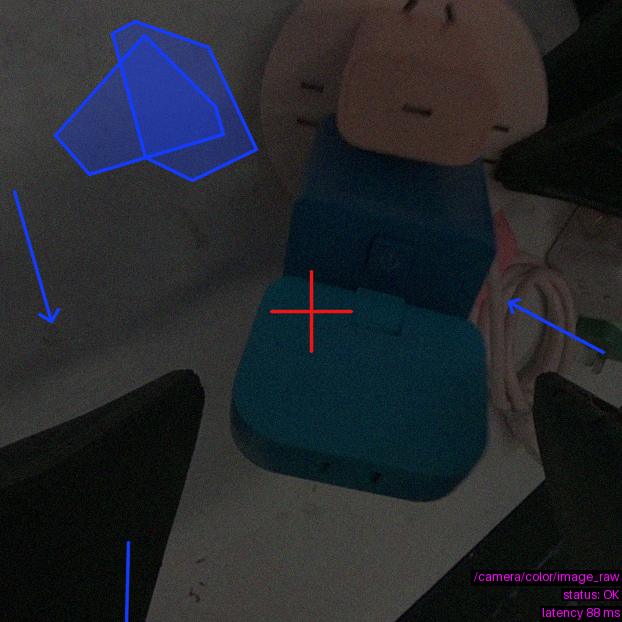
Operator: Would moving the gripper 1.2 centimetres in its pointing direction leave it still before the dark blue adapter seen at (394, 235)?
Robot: yes
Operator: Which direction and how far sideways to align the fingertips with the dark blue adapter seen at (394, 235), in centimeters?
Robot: 0.7 right
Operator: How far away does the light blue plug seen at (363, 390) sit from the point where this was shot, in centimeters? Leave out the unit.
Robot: 13.5
